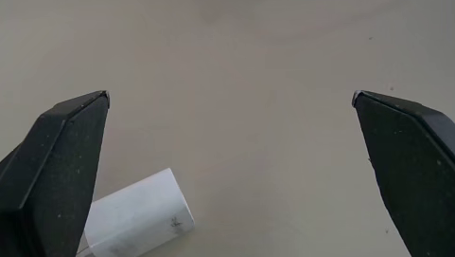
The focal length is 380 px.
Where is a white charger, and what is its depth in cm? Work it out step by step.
Pixel: (137, 218)
Opposite edges: (86, 243), (183, 197)
Span in the image = √((183 − 86)² + (243 − 197)²) = 107 px
Physical span ≈ 4.7 cm
Distance from the camera = focal length × physical span ÷ span in the image = 380 × 4.7 ÷ 107 = 16.7 cm
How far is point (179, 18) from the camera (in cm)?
29.9
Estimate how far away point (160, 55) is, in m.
0.276
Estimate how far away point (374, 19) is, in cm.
26.8
